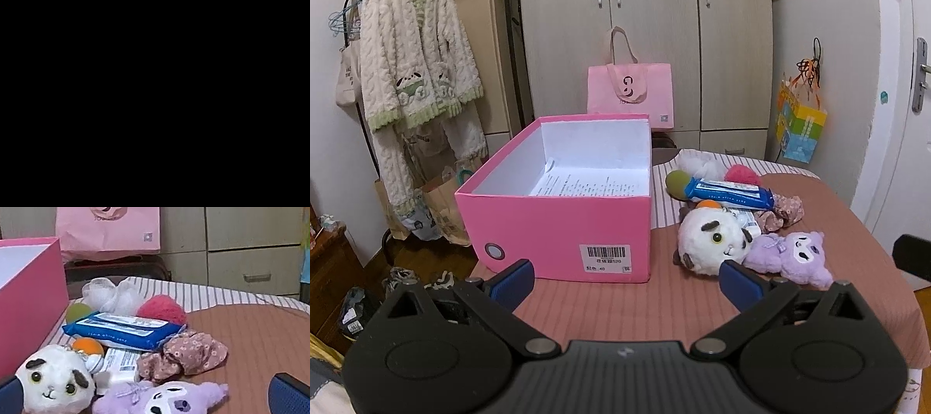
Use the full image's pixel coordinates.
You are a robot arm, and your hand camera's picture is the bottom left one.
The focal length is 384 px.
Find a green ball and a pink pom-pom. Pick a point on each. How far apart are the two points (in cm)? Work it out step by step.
Green ball: at (79, 312), depth ≈ 50.1 cm
Pink pom-pom: at (163, 309), depth ≈ 48.7 cm
Difference across the image ≈ 11.1 cm
Depth difference = 50.1 - 48.7 = 1.4 cm
Straight-line distance = sqrt(difference across the image^2 + depth difference^2) = sqrt(11.1^2 + 1.4^2) = 11.2 cm
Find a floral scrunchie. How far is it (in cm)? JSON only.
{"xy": [186, 355], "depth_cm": 38.1}
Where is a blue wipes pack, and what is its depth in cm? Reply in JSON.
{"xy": [124, 330], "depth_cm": 42.7}
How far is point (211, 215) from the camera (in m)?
1.23
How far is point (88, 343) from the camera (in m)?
0.42
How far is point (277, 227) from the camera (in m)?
1.24
